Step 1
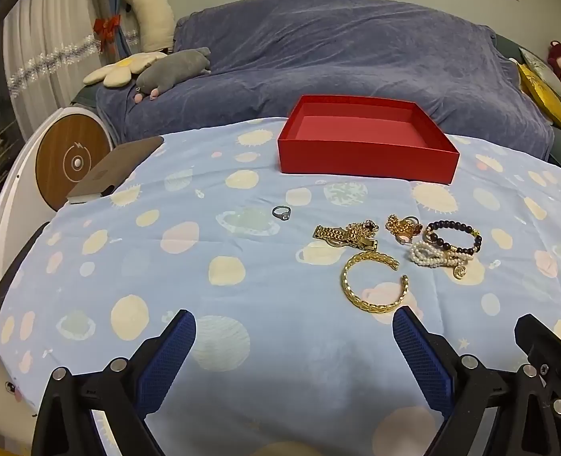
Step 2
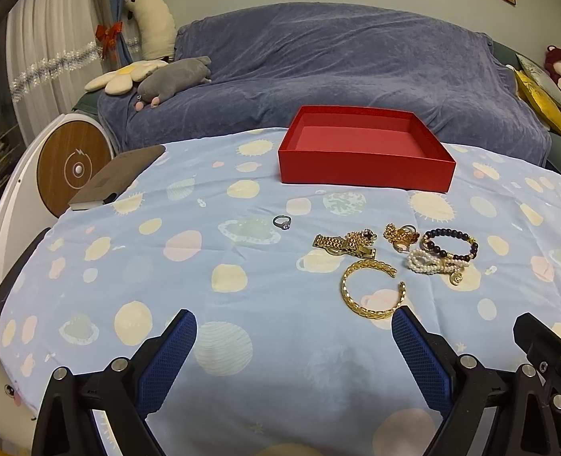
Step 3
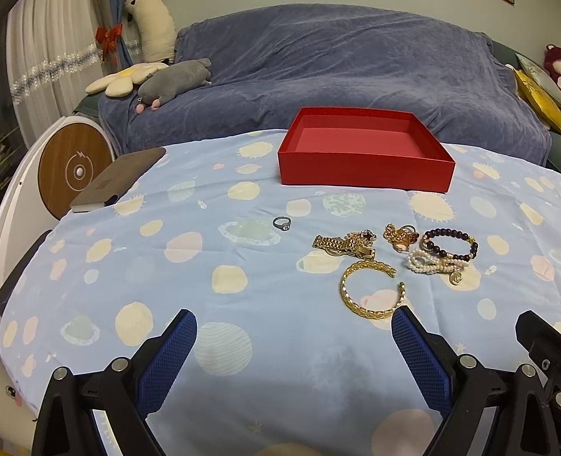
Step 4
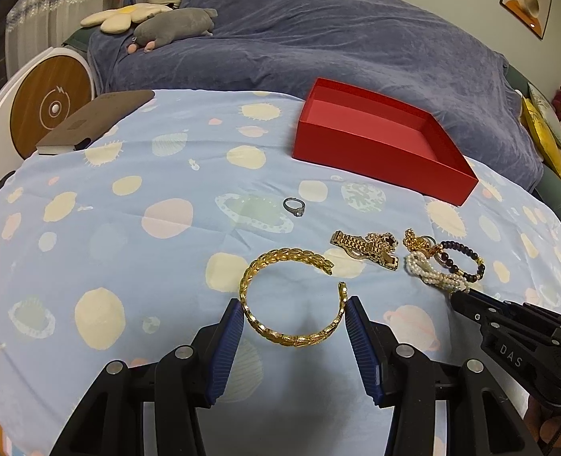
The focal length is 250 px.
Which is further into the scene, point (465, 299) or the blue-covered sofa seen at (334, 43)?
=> The blue-covered sofa seen at (334, 43)
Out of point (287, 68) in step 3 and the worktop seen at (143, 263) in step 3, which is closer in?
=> The worktop seen at (143, 263) in step 3
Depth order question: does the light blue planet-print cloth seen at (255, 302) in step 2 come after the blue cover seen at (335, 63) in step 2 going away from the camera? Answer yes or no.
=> No
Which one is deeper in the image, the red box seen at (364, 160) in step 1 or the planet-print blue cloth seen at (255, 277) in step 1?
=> The red box
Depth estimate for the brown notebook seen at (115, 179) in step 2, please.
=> Around 0.403 metres
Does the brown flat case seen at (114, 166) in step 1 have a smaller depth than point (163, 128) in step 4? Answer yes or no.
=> No
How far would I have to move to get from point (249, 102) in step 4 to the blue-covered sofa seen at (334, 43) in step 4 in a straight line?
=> Around 0.886 metres
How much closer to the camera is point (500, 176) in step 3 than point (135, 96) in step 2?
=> 0.646 metres
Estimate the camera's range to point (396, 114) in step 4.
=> Around 0.413 metres
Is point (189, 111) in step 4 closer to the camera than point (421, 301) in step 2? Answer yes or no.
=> No
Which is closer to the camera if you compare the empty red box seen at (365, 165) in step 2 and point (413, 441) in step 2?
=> Point (413, 441) in step 2
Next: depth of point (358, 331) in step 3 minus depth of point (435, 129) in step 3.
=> Around -0.580 metres
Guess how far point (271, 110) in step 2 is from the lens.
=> Around 0.856 metres
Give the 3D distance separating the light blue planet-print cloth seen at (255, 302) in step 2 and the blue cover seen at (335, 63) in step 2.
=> Around 1.224 metres
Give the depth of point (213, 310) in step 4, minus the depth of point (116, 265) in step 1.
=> -0.086 metres
